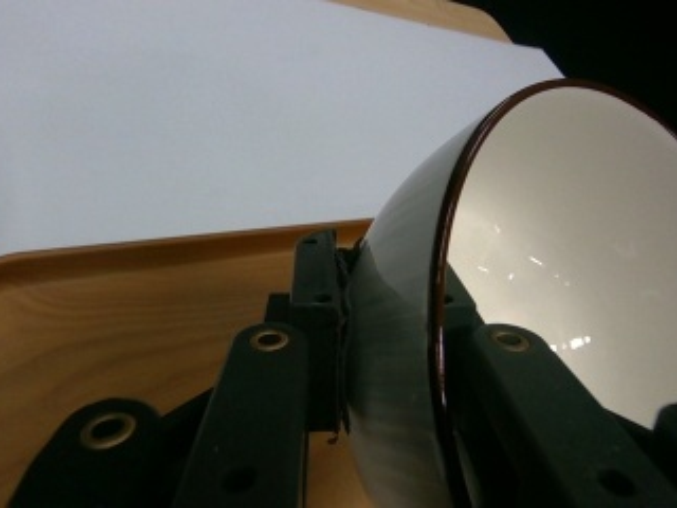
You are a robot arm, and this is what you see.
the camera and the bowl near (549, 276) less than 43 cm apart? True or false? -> true
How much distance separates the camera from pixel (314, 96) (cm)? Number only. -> 30.8
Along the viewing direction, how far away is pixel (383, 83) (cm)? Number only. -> 35.9
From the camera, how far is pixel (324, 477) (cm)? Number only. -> 17.9
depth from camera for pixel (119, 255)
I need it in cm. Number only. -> 17.8
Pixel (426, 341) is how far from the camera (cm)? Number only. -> 7.5
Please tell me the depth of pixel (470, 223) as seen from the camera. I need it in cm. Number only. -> 17.0
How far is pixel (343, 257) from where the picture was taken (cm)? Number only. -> 11.1
